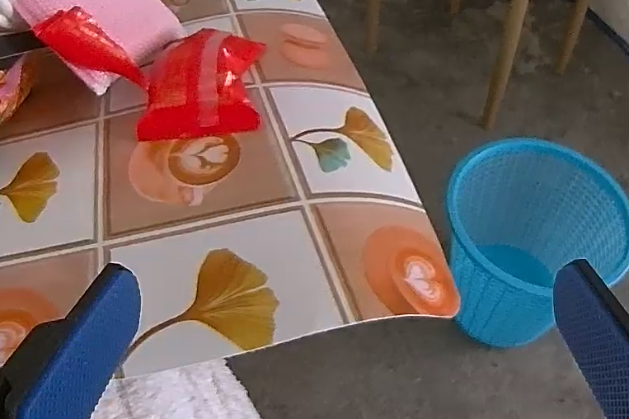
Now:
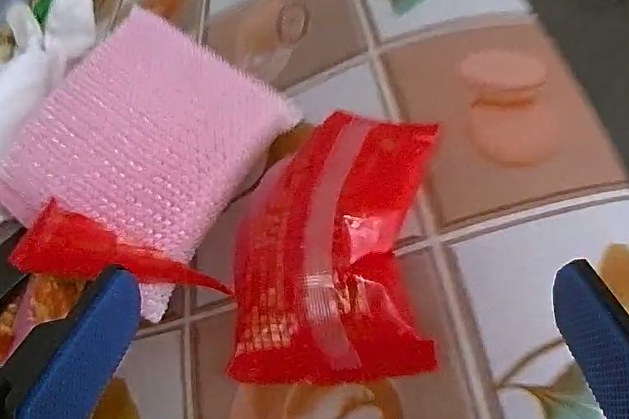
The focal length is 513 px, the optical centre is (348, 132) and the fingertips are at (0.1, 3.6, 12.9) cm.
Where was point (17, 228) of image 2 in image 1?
[25, 26]
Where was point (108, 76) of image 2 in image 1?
out of view
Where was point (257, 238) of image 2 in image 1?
[168, 64]
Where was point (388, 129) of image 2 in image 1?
[239, 39]
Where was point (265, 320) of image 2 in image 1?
[171, 92]
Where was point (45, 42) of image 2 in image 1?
out of view
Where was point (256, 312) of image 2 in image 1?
[166, 90]
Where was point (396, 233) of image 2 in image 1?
[241, 76]
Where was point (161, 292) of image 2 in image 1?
[107, 80]
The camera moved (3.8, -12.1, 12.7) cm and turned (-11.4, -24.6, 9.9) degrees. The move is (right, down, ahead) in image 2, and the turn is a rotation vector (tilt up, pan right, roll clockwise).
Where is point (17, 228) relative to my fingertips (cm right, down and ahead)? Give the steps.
In image 1: (25, 26)
Lens distortion: too large to triangulate
Depth by eye: about 15.5 cm
Right of the camera: about -12.0 cm
Down from the camera: about 3.5 cm
Offset = (right, down, depth) - fingertips = (-12.0, 3.5, 15.5) - (0.1, 3.6, 12.9) = (-12.1, -0.1, 2.6) cm
Between the fingers? no
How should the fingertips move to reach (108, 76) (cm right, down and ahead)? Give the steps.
In image 1: out of view, so can't triangulate
Depth by eye: about 17.8 cm
Right of the camera: about -9.1 cm
Down from the camera: about -2.1 cm
Offset = (right, down, depth) - fingertips = (-9.1, -2.1, 17.8) - (0.1, 3.6, 12.9) = (-9.2, -5.7, 4.9) cm
Between the fingers? no
